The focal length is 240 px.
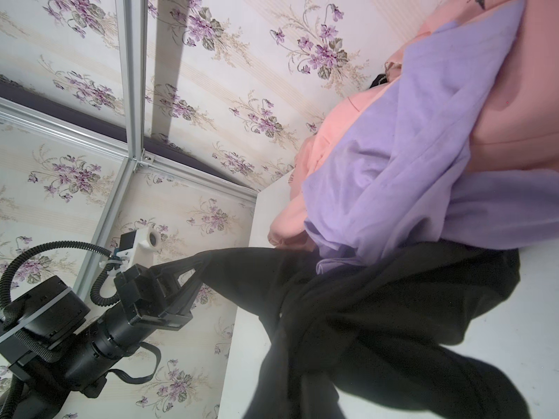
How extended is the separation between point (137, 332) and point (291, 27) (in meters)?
0.450

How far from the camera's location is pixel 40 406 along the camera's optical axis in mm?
257

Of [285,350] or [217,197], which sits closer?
[285,350]

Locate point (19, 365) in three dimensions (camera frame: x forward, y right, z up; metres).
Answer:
(0.268, -0.278, -0.157)

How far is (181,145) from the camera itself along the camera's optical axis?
0.749m

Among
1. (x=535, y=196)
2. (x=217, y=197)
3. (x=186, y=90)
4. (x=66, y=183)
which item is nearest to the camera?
(x=535, y=196)

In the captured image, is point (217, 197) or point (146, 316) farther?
point (217, 197)

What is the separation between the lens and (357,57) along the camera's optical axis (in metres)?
0.368

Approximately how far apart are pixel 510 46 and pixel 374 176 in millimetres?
111

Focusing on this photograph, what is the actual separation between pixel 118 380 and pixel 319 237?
680 millimetres

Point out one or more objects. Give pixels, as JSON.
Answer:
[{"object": "cloth", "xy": [369, 318]}]

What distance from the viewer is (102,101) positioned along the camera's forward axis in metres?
0.622

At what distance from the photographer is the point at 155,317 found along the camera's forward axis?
297 millimetres

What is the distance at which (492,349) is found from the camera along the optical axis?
191 millimetres

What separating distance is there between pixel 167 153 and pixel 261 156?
317 millimetres

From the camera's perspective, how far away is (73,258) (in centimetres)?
61.2

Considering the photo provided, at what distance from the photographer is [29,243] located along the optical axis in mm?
582

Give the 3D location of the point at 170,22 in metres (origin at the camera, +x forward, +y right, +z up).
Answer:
(0.405, -0.184, 0.297)
